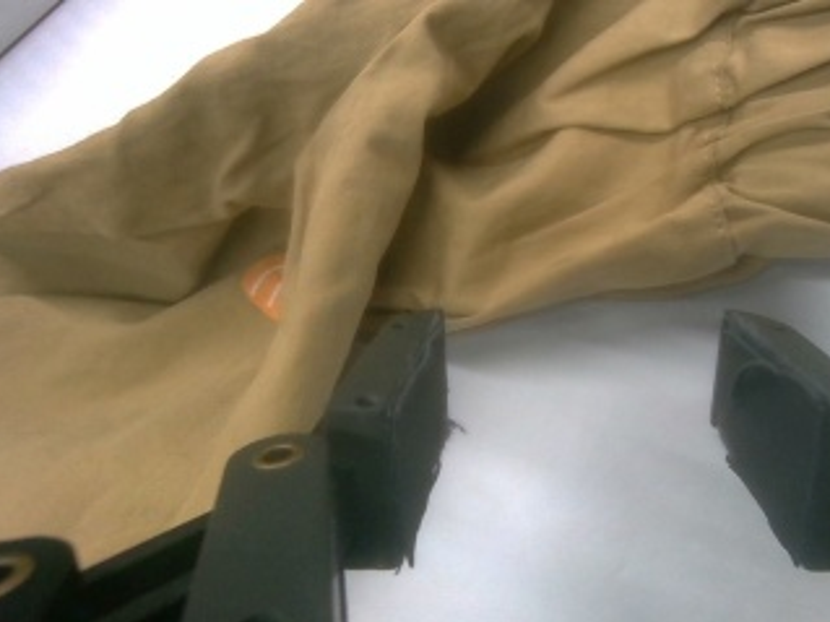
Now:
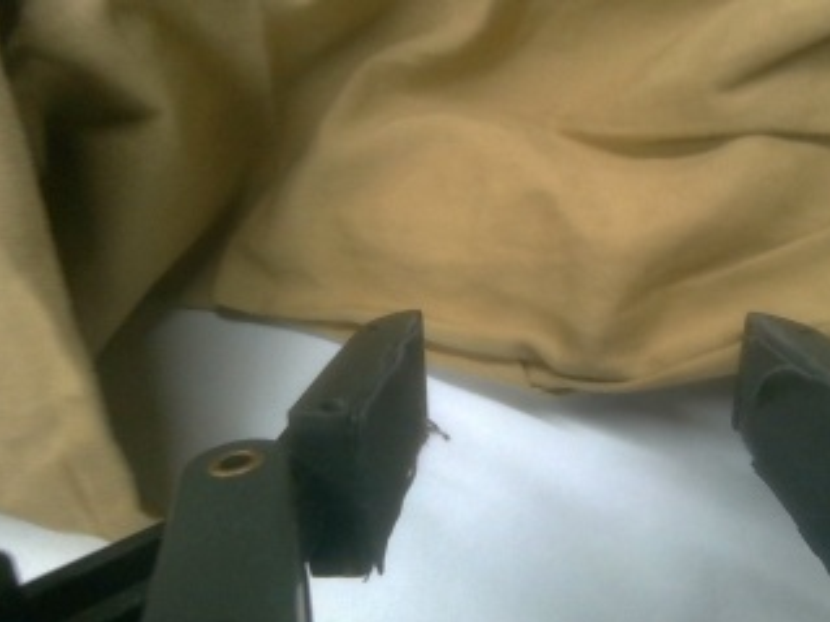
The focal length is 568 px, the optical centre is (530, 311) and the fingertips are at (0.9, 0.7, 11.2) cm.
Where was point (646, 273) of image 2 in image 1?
[489, 229]
